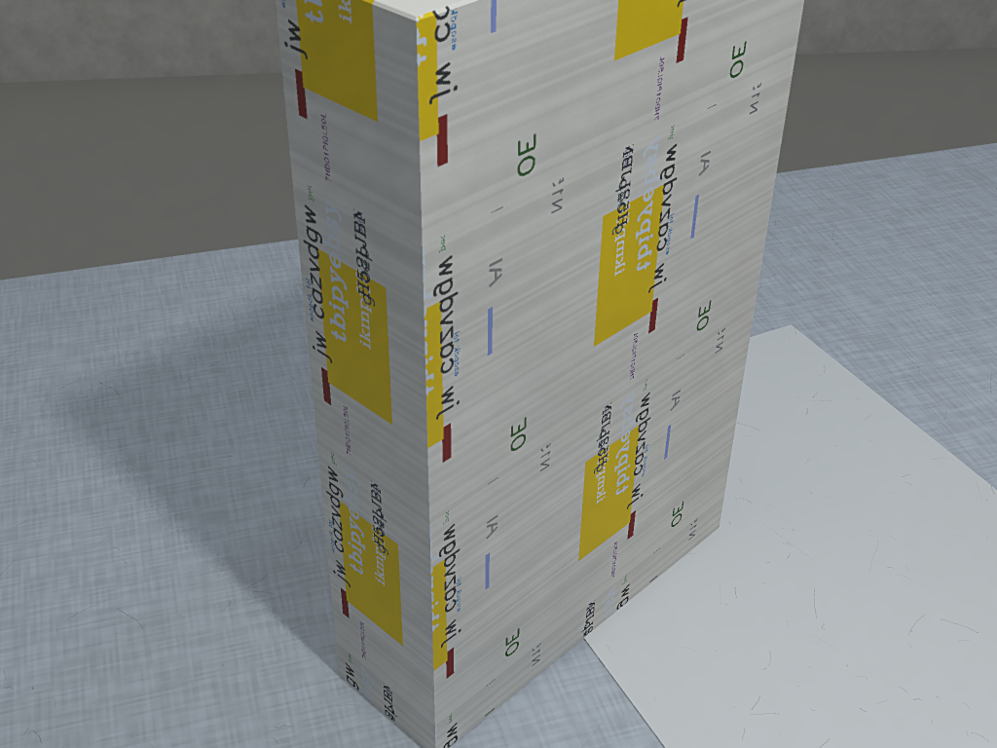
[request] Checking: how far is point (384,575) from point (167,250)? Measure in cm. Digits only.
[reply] 214.5
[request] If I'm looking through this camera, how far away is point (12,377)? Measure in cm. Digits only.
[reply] 68.5
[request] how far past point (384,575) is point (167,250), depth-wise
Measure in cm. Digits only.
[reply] 202.9
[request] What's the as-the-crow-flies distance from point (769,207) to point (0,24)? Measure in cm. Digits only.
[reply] 299.4
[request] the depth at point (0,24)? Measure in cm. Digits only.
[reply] 305.0
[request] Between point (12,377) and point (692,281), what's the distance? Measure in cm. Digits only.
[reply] 40.6
